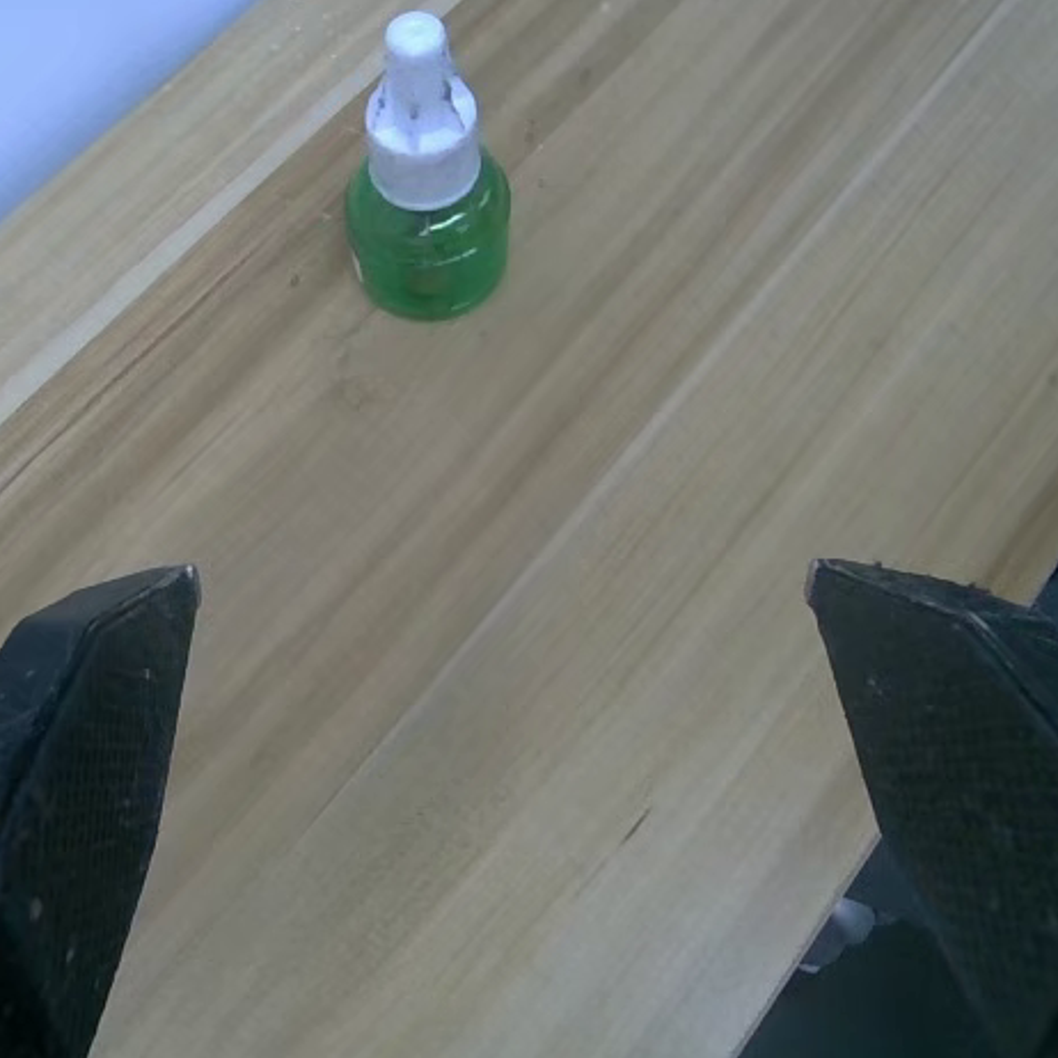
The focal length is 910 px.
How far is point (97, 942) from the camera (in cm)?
7.0
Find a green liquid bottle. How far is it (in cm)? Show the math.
Pixel: (429, 191)
Endpoints: (362, 166), (498, 166)
Span in pixels = 498 − 362 = 136 px
True span ≈ 3.5 cm
Distance from the camera = focal length × true span / span in pixels = 910 × 3.5 / 136 = 23.4 cm
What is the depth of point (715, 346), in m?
0.254
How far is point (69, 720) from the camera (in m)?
0.067
